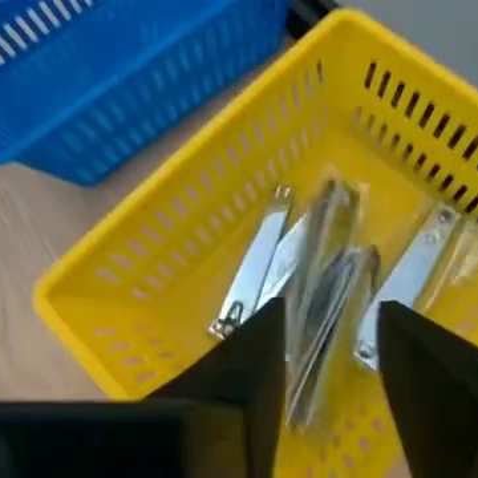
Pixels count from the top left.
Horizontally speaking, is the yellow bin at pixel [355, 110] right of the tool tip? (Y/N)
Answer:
Y
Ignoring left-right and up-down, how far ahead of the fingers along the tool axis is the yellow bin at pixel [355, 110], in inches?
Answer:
Something like 4.0 in.
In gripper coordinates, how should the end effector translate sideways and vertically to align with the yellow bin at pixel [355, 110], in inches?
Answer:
Go 0.7 in to the right and 1.7 in up.
